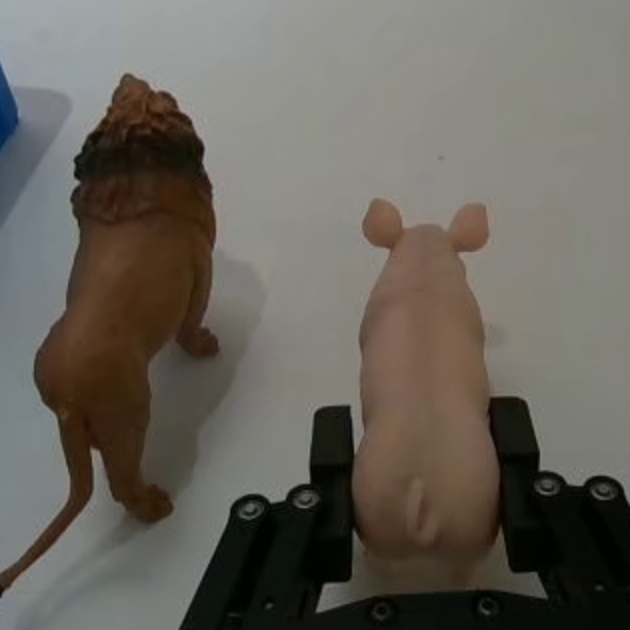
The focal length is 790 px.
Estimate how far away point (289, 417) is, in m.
0.209
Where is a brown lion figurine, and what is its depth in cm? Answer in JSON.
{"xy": [143, 197], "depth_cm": 18.9}
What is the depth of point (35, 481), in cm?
19.5
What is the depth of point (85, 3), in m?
0.359
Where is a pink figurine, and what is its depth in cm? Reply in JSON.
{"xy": [427, 469], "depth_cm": 15.0}
